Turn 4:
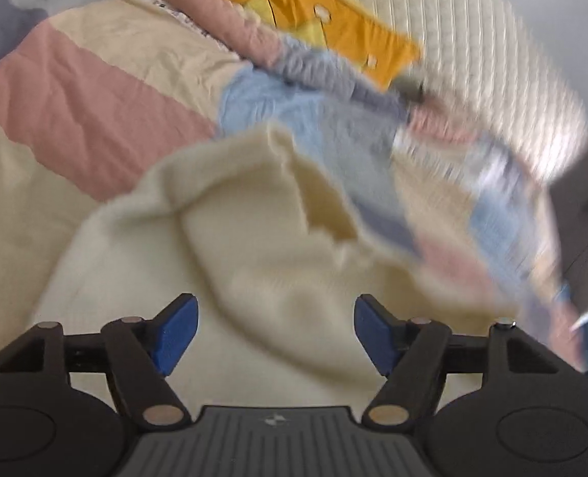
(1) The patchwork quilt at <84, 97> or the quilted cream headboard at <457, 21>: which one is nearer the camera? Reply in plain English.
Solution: The patchwork quilt is the nearer one.
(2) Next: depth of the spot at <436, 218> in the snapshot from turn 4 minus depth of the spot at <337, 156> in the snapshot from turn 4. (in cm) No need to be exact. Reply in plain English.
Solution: 10 cm behind.
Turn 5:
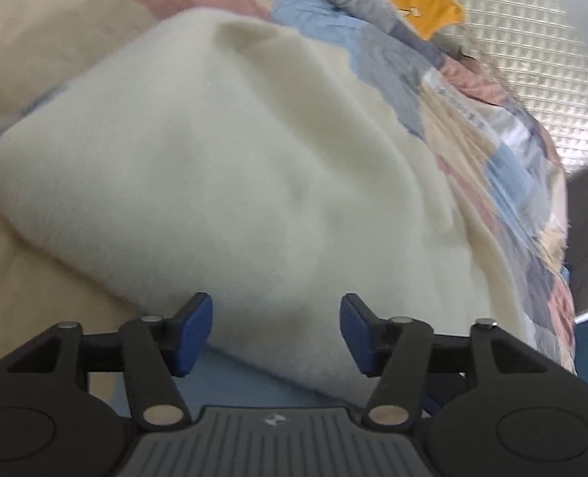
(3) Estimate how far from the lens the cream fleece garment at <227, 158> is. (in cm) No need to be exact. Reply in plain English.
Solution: 20 cm, roughly.
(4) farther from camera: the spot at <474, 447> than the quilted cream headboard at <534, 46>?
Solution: No
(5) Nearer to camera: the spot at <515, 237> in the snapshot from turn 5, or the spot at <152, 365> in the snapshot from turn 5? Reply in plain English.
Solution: Pretty sure it's the spot at <152, 365> in the snapshot from turn 5.
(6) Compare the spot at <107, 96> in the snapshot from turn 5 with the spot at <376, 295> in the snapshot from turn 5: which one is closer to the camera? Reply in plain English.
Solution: the spot at <107, 96> in the snapshot from turn 5
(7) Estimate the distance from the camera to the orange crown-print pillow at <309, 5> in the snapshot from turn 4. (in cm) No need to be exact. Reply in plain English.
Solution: Somewhere near 77 cm.
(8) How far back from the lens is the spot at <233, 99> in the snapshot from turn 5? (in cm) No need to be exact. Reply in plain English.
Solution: It's about 24 cm away.
